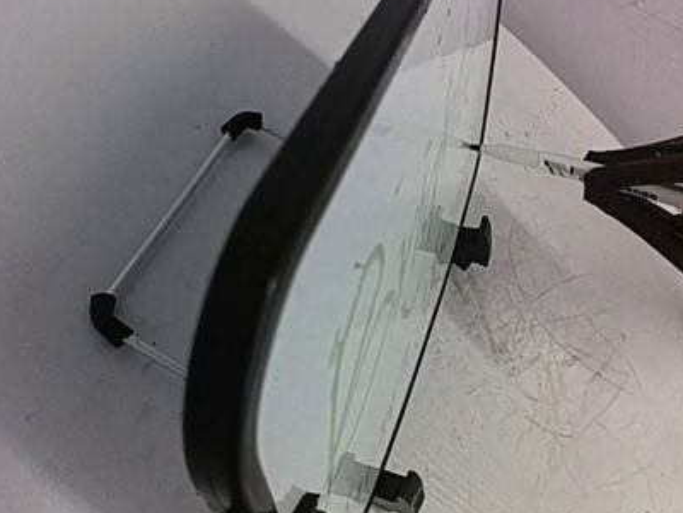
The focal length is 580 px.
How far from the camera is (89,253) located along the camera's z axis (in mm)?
254

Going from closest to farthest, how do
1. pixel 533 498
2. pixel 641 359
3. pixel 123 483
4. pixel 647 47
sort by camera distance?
pixel 123 483, pixel 533 498, pixel 641 359, pixel 647 47

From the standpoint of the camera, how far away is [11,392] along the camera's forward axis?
8.26 inches

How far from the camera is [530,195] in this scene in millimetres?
429

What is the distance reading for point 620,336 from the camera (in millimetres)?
403

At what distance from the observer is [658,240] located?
249 millimetres

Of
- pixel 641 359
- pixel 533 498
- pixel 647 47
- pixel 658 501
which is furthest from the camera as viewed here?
pixel 647 47

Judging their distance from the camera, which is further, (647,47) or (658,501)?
(647,47)

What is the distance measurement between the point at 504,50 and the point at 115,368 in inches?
18.13

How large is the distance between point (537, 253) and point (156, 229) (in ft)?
0.85

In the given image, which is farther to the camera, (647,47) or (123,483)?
(647,47)

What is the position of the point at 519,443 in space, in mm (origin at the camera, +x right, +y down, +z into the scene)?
(105, 108, 316)

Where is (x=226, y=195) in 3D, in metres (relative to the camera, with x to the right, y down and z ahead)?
(-0.061, -0.032, 0.304)

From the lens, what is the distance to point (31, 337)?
0.22 metres

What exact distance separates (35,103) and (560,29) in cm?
51.3

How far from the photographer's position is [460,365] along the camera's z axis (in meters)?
0.32

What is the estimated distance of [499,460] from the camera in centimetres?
30.4

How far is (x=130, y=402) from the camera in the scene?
0.23 m

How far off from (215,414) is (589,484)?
0.35 m

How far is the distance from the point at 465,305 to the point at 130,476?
21.3 cm

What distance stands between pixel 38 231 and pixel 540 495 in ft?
0.99

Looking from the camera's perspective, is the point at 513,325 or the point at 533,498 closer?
the point at 533,498

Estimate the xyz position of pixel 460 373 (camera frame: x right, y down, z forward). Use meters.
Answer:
(0.067, 0.066, 0.320)
